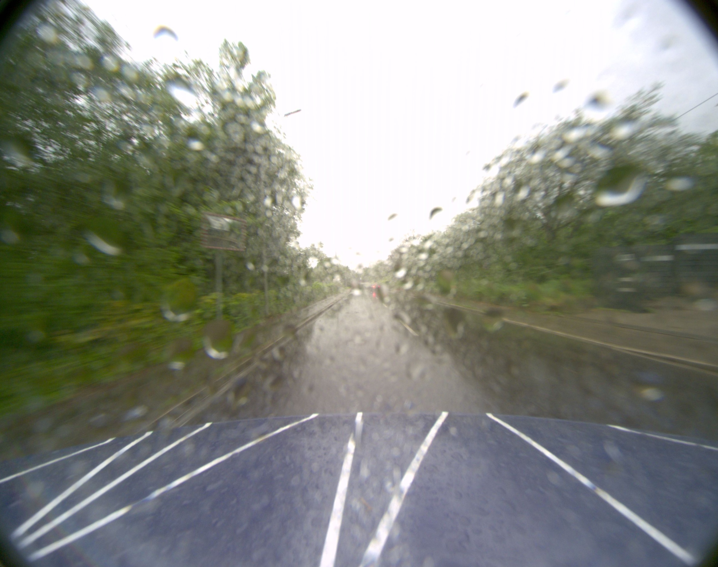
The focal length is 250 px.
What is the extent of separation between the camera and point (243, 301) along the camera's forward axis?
8600 mm

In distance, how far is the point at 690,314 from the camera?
312 inches

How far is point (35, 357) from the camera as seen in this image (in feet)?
12.4

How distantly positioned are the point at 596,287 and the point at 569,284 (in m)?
1.17

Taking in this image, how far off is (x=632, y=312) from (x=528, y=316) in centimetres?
293

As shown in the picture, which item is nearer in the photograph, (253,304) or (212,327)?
(212,327)

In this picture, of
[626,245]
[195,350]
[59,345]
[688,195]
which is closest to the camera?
[59,345]

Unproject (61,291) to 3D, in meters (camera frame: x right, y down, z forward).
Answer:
(-5.33, 0.08, 4.50)

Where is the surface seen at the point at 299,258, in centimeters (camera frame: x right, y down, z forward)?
(-401, -184, 1670)

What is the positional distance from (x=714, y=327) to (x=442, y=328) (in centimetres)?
676

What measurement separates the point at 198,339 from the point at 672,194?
744 inches

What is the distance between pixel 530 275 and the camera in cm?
1333

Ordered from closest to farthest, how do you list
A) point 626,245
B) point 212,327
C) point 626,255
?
point 212,327 < point 626,255 < point 626,245

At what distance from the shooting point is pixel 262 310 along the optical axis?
34.1ft

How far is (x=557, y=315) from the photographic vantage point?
31.2 ft

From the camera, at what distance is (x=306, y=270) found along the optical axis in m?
24.6

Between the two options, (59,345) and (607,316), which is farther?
(607,316)

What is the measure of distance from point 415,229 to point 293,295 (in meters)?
35.1

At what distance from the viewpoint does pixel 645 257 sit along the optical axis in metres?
8.08

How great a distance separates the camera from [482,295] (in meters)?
15.1

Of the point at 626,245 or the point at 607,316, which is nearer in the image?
the point at 607,316

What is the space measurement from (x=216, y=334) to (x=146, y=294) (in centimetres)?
194

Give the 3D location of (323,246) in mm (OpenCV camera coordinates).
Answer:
(-2501, -2688, 17010)
